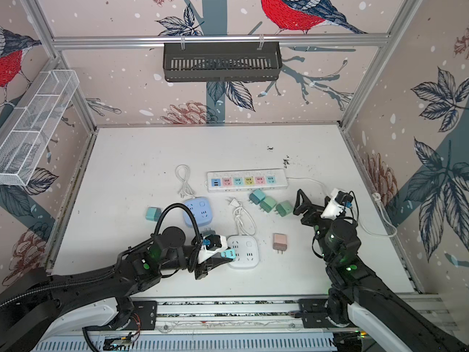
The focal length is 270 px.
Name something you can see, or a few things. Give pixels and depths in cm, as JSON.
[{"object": "dark teal charger plug", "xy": [258, 195], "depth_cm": 96.9}, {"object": "white cable of blue cube", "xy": [182, 171], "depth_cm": 106.5}, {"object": "white multicolour power strip", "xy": [248, 180], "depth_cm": 100.6}, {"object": "aluminium front rail", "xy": [204, 316], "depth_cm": 76.1}]
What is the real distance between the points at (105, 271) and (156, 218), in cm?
37.9
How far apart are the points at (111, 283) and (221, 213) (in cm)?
48.6
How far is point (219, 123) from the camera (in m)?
1.275
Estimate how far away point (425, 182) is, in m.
0.796
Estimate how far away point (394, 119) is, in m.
0.925
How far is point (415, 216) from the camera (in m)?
0.843
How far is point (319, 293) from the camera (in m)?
0.801
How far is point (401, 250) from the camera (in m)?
0.915
